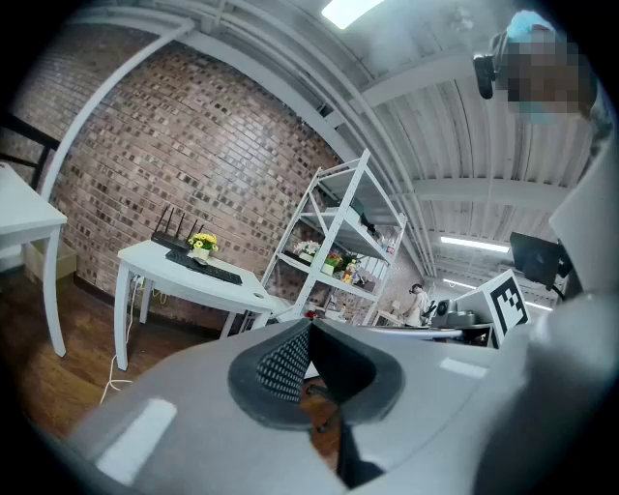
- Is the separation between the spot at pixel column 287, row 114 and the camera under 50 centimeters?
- nope
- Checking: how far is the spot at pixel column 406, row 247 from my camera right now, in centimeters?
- 312.3 centimeters
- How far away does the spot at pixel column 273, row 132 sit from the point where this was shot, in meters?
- 1.120 meters
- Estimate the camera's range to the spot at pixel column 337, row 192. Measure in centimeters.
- 150.0 centimeters
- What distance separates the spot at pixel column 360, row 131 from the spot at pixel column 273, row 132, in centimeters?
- 101.5 centimeters
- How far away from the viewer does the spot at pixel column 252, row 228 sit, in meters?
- 1.193 meters
